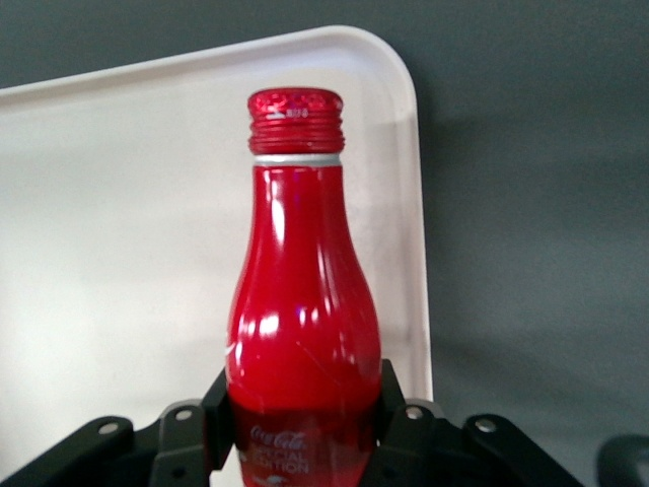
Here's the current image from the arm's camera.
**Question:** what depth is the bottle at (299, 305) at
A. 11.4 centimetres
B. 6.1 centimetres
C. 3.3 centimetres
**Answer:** A

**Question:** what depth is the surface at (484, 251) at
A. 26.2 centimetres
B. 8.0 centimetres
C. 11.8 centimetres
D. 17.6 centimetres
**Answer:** D

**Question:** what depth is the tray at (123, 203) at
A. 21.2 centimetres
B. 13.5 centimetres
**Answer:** A

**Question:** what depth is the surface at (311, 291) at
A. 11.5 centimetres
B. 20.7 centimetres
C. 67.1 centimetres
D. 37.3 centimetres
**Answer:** A

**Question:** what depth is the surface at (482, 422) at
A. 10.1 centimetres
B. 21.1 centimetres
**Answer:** A

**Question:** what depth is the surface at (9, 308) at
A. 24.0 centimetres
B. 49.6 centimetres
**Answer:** A

